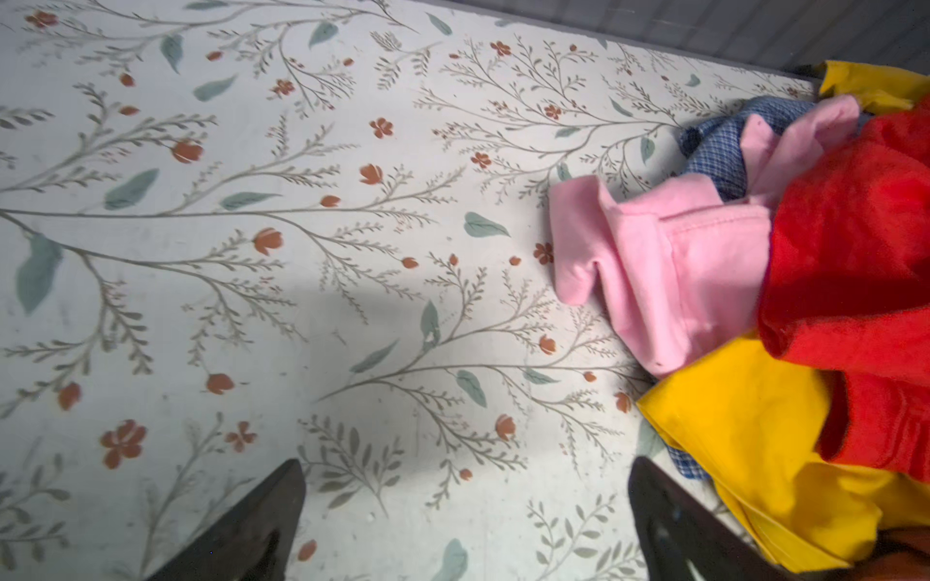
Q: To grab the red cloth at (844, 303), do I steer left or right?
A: For alignment with the red cloth at (844, 303), the direction of travel is right.
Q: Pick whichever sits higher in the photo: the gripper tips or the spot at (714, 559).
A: The gripper tips are higher in the photo.
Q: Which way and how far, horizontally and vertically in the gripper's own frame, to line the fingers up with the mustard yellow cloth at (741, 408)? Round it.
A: To center the mustard yellow cloth at (741, 408) on the tool axis, the gripper moves 16cm right and 5cm down.
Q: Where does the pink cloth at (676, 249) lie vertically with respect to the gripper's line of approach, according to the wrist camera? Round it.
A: Relative to where the jaws point in the wrist view, the pink cloth at (676, 249) is 2cm up.
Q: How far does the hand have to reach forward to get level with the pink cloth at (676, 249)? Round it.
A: The fingertips would draw even with the pink cloth at (676, 249) after a forward move of 13cm.
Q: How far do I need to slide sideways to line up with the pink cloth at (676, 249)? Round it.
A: To line the gripper up with the pink cloth at (676, 249), it needs to move 13cm right.
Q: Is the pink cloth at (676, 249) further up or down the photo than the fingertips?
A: The pink cloth at (676, 249) is further up in the photo.
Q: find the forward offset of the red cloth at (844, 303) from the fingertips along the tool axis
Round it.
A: The forward distance from the fingertips along the gripper's pointing direction to the red cloth at (844, 303) is 8cm.
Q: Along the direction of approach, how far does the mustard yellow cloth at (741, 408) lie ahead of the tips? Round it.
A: Moving straight along its axis, the tool tip reaches the level of the mustard yellow cloth at (741, 408) after 8cm.
